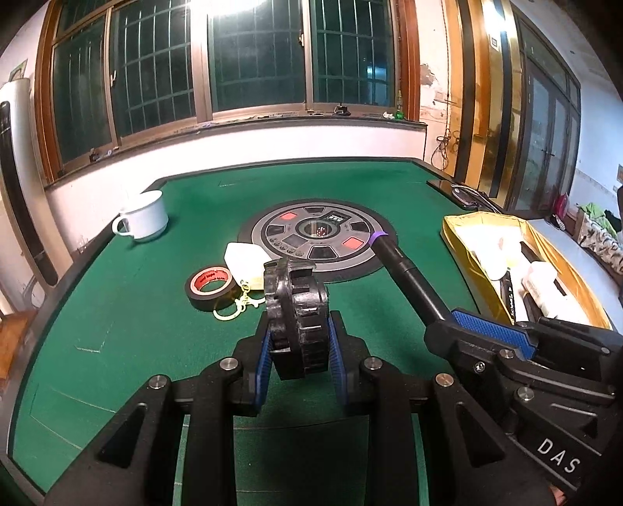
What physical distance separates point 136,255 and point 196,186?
30.7 centimetres

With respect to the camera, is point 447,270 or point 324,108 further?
point 324,108

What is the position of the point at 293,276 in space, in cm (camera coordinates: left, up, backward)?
(0.3, -0.9, -10.5)

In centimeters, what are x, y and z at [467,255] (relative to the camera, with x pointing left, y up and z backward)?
(-19.6, 0.1, -23.0)

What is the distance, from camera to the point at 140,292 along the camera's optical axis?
248 millimetres

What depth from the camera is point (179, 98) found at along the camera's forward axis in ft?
3.726

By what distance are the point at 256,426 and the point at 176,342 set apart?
0.111 meters

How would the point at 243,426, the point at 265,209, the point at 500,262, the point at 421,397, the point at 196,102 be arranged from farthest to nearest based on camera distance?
1. the point at 196,102
2. the point at 265,209
3. the point at 500,262
4. the point at 243,426
5. the point at 421,397

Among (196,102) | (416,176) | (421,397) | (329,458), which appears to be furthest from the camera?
(196,102)

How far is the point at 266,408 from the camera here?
146mm

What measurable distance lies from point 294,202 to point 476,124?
60.52 inches

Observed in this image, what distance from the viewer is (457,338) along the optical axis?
8.9 centimetres

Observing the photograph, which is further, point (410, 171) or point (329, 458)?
point (410, 171)

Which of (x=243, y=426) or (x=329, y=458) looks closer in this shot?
(x=329, y=458)

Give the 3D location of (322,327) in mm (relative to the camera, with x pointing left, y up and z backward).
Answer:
(-10, -31, -99)

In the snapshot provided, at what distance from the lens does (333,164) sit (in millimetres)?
648

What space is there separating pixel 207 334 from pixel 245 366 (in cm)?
14.5

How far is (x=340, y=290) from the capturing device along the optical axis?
0.246 m

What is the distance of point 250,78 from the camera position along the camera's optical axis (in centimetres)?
115.4

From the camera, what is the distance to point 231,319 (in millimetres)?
217

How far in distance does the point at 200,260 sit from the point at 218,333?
5.01 inches

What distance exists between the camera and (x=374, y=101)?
4.382 feet

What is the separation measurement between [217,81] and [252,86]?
0.744 feet
